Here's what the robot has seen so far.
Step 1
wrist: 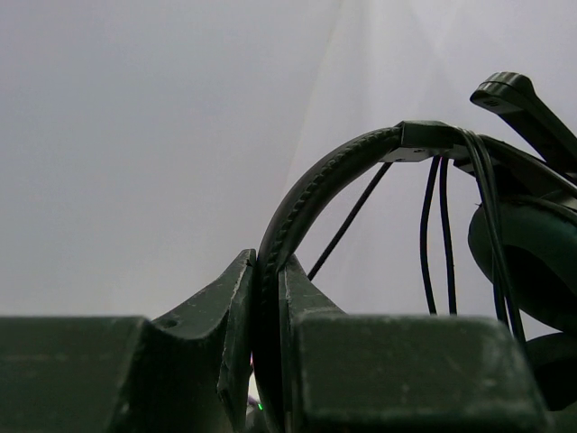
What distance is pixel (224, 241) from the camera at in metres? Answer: approx. 0.861 meters
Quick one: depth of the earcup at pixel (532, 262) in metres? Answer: approx. 0.154 meters
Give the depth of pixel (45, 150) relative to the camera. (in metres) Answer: approx. 0.500 meters
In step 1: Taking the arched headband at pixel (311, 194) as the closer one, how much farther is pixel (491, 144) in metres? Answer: approx. 0.023 meters
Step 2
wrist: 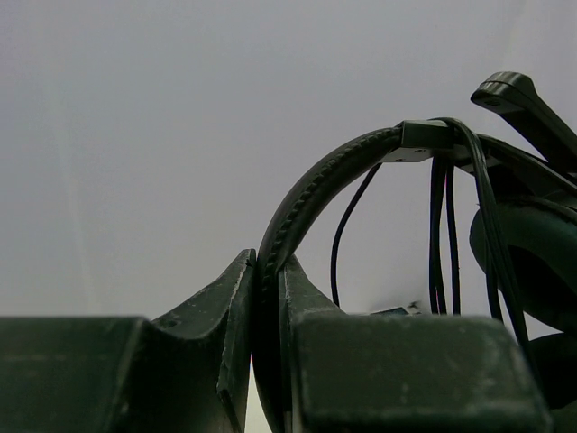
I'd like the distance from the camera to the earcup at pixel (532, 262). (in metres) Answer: approx. 0.156 meters
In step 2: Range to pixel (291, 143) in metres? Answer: approx. 0.641 meters
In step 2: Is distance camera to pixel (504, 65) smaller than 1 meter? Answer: yes
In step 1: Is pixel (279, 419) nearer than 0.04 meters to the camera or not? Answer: no
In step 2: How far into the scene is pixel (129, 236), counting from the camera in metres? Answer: approx. 0.607 meters
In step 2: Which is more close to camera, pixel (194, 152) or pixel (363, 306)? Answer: pixel (194, 152)
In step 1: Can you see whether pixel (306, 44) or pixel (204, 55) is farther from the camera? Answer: pixel (306, 44)
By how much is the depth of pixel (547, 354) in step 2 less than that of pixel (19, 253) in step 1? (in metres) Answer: 0.378 meters
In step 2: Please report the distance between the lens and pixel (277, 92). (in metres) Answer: approx. 0.588 meters
